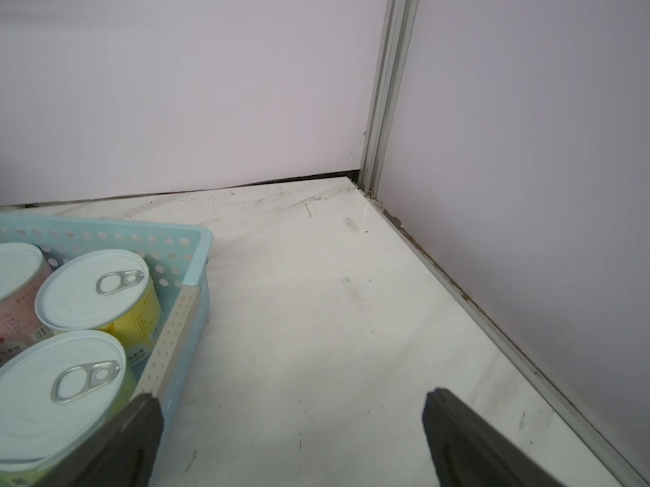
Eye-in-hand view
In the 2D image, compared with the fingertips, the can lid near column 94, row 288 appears higher.
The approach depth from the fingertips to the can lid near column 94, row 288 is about 4.6in.
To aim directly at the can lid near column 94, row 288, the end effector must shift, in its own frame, down.
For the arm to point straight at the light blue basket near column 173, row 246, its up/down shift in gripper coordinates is 1.0in down.
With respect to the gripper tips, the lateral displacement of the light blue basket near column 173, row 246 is 4.2in to the left.
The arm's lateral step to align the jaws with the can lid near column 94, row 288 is 6.0in to the left.
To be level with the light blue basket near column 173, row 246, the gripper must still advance 6.4in.
